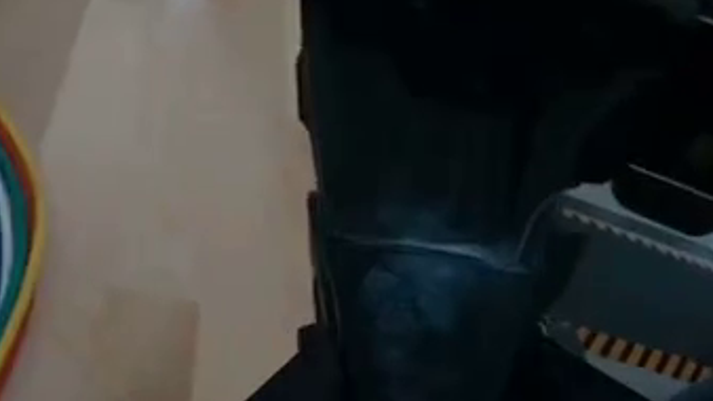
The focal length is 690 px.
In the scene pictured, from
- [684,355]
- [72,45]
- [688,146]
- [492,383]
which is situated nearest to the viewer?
[492,383]

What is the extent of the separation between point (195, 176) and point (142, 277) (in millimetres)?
75

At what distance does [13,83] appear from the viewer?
354 millimetres

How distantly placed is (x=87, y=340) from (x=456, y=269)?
237mm

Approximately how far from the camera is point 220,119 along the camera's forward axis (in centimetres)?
41.1

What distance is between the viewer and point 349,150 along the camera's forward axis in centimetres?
9.6

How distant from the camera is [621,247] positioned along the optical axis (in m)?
2.142

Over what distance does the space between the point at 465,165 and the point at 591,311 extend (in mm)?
1897

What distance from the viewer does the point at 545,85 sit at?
0.095 m

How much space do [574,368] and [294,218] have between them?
30.5cm

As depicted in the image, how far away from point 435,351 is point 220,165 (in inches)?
12.40

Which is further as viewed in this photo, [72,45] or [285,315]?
[72,45]

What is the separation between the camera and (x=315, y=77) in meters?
0.100

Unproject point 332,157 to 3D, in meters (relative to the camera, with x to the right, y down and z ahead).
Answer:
(-0.003, -0.006, 0.096)

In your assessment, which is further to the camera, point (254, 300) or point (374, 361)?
point (254, 300)

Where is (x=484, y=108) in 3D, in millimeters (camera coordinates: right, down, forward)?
(18, -13, 96)

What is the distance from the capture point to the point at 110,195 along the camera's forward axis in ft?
1.105

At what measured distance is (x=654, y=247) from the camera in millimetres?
2242

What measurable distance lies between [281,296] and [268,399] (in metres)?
0.270

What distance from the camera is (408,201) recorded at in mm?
93

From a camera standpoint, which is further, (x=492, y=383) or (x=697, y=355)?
(x=697, y=355)

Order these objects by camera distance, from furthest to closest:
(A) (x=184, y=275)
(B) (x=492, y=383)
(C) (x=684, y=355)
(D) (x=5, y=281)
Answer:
(C) (x=684, y=355) > (A) (x=184, y=275) > (D) (x=5, y=281) > (B) (x=492, y=383)

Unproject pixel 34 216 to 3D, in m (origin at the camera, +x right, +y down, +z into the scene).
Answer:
(-0.142, 0.007, 0.301)
